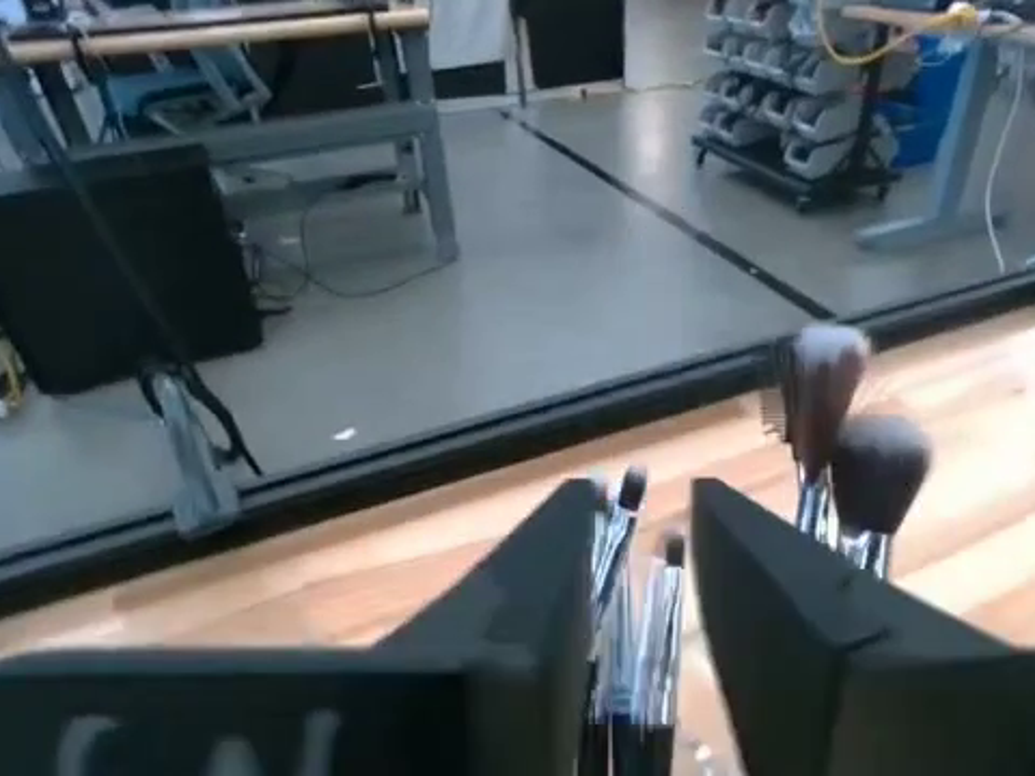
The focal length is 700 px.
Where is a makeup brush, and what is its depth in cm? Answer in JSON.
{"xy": [882, 460], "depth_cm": 15.6}
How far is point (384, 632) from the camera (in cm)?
25.4
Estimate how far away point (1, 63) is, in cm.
179.6
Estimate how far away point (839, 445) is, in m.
0.163
